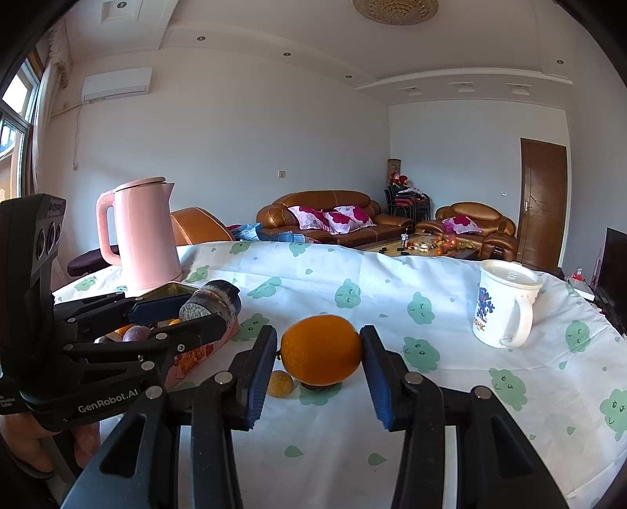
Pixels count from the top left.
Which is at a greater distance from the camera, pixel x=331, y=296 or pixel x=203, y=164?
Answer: I think pixel x=203, y=164.
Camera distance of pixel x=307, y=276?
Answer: Roughly 17.1in.
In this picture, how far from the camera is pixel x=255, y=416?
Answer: The camera is 2.8in from pixel x=255, y=416.
